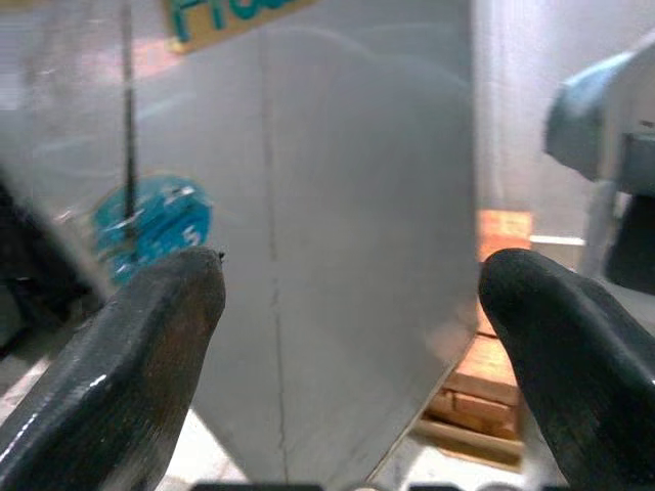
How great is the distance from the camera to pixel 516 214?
3.034 ft

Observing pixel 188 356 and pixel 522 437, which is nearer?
pixel 188 356

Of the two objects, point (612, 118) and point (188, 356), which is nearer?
point (188, 356)

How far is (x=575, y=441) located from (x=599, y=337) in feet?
0.064

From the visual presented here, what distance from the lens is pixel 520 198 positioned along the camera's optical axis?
97.3 centimetres

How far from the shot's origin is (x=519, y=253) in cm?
10.1

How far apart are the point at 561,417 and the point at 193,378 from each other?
0.071 metres

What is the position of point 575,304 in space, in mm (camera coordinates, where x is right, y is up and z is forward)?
(43, -10, 72)

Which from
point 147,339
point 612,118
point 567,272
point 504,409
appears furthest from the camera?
point 504,409

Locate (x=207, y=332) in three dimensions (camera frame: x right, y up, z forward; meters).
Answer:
(-0.027, -0.019, 0.092)

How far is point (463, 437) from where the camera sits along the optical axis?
2.587 ft

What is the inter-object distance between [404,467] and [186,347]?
85.6 cm

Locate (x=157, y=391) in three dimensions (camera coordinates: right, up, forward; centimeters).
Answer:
(-2.7, -2.3, 6.7)

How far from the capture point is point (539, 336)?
3.15 inches

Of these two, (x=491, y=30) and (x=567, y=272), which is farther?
(x=491, y=30)

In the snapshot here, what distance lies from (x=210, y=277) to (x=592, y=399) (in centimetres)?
7.4

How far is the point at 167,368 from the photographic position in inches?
2.72

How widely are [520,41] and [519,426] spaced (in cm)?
74.4

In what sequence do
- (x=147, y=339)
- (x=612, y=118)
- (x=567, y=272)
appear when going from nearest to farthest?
(x=147, y=339) → (x=567, y=272) → (x=612, y=118)

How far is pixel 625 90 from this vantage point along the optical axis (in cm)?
40.7

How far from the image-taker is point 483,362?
2.414 ft

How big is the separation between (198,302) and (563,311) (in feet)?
0.221

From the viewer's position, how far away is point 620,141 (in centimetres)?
46.2
